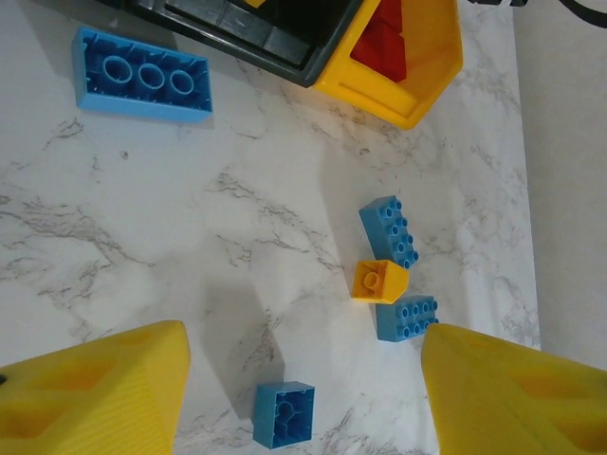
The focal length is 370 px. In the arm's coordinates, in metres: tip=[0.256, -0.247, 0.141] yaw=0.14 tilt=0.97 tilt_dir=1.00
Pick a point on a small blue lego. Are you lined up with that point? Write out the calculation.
Small blue lego: at (284, 413)
Where the gripper would land if it went straight down: (134, 311)
Offset right in the image: about 0.090 m
Offset up in the image: about -0.064 m
Image right, in the arm's axes = (cos(yaw), sin(yaw)) = (cos(0.14), sin(0.14)) = (0.990, 0.140)
Image up, in the arm's axes = (-sin(yaw), cos(yaw)) = (-0.140, 0.990)
Move = offset right * image right + offset up * image up = 0.090 * (0.990, 0.140) + (-0.064) * (-0.140, 0.990) = (0.098, -0.051) m
New position = tip + move = (0.256, -0.247) + (0.098, -0.051) = (0.354, -0.298) m
Distance to move = sqrt(0.098^2 + (-0.051)^2) = 0.110 m
Lined up (within 0.02 m)? 0.110 >= 0.02, so no
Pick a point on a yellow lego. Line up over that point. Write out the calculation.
Yellow lego: at (378, 282)
Where the gripper would land if it went straight down: (134, 311)
Offset right in the image: about 0.174 m
Offset up in the image: about 0.018 m
Image right, in the arm's axes = (cos(yaw), sin(yaw)) = (cos(0.14), sin(0.14)) = (0.990, 0.140)
Image up, in the arm's axes = (-sin(yaw), cos(yaw)) = (-0.140, 0.990)
Move = offset right * image right + offset up * image up = 0.174 * (0.990, 0.140) + 0.018 * (-0.140, 0.990) = (0.170, 0.042) m
New position = tip + move = (0.256, -0.247) + (0.170, 0.042) = (0.426, -0.205) m
Distance to move = sqrt(0.170^2 + 0.042^2) = 0.175 m
Lined up already (within 0.02 m)? 0.175 >= 0.02, so no
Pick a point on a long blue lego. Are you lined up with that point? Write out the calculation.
Long blue lego: at (142, 76)
Where the gripper would land if it went straight down: (134, 311)
Offset right in the image: about -0.011 m, ignoring height (the point only appears right of the landing spot because of the viewpoint)
Offset up in the image: about 0.119 m
Image right, in the arm's axes = (cos(yaw), sin(yaw)) = (cos(0.14), sin(0.14)) = (0.990, 0.140)
Image up, in the arm's axes = (-sin(yaw), cos(yaw)) = (-0.140, 0.990)
Move = offset right * image right + offset up * image up = -0.011 * (0.990, 0.140) + 0.119 * (-0.140, 0.990) = (-0.028, 0.116) m
New position = tip + move = (0.256, -0.247) + (-0.028, 0.116) = (0.228, -0.131) m
Distance to move = sqrt((-0.028)^2 + 0.116^2) = 0.119 m
Lined up (within 0.02 m)? 0.119 >= 0.02, so no
